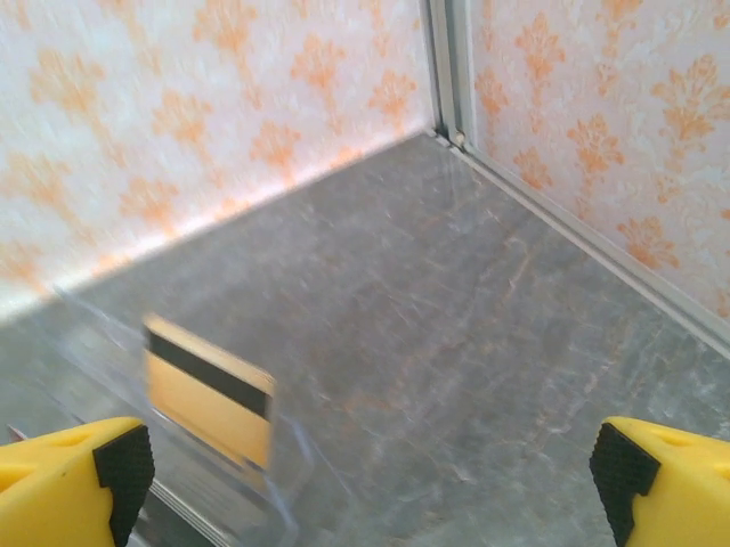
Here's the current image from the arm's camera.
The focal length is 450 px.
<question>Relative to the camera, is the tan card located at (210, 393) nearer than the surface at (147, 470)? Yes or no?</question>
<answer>no</answer>
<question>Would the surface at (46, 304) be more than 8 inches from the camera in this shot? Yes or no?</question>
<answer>yes</answer>
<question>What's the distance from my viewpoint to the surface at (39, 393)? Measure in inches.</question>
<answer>13.9 inches</answer>
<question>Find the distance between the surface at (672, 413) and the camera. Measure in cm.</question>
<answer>24.5 centimeters</answer>
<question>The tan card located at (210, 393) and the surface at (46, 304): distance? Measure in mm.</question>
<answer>332 millimeters</answer>
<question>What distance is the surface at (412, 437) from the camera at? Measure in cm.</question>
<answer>26.6 centimeters</answer>
